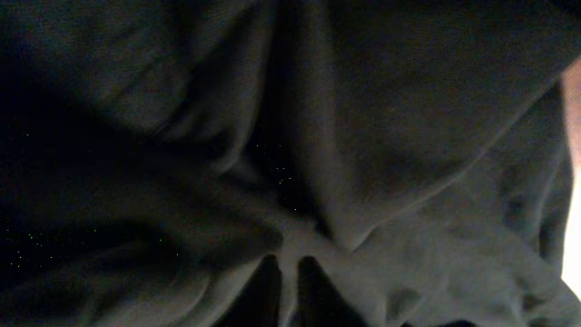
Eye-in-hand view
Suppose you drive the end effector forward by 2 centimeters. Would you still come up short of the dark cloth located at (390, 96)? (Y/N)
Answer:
Y
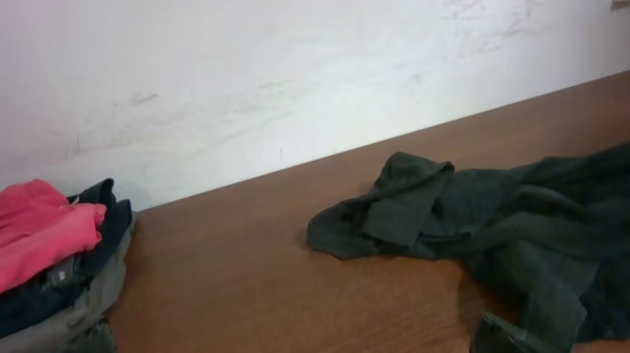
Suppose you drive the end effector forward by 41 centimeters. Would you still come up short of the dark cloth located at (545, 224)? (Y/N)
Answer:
N
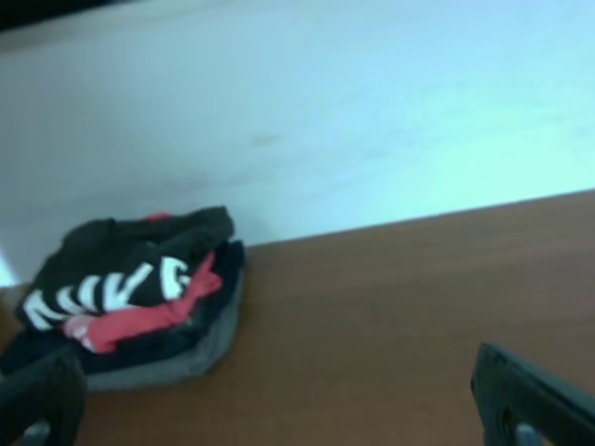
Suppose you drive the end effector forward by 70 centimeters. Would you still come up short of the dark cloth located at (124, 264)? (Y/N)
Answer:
N
